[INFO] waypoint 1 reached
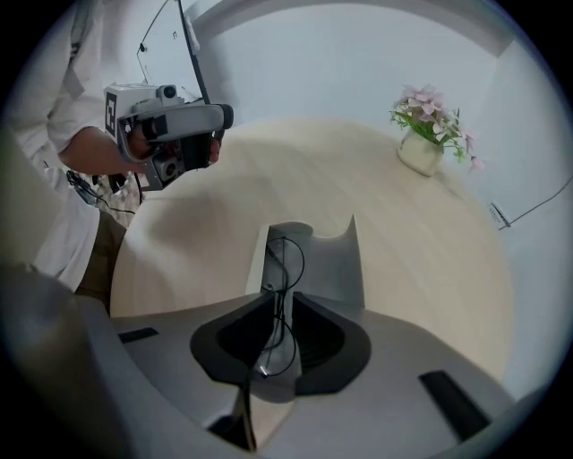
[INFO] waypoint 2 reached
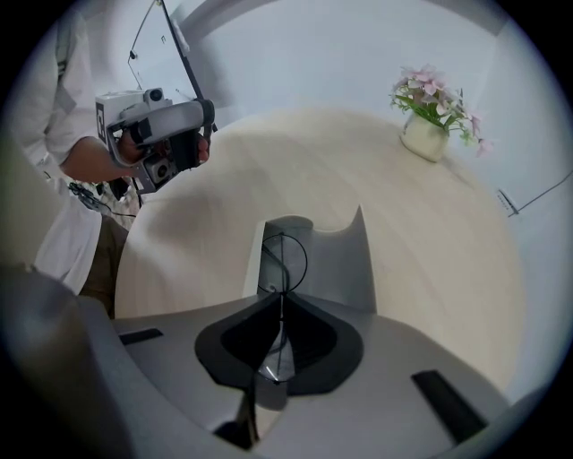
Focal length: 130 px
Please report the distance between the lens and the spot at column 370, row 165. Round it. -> roughly 19 centimeters
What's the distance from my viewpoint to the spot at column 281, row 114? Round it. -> roughly 34 centimeters
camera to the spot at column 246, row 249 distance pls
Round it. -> roughly 14 centimeters
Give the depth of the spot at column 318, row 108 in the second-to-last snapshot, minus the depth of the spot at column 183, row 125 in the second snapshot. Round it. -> 55 centimeters
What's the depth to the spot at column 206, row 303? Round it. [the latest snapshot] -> roughly 12 centimeters
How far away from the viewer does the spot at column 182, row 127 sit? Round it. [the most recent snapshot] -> roughly 9 centimeters
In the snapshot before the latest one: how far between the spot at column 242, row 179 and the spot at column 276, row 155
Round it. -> roughly 9 centimeters
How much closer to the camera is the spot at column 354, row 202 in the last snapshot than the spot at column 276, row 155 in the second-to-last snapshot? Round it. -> 10 centimeters
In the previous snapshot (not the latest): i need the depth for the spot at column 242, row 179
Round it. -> roughly 22 centimeters
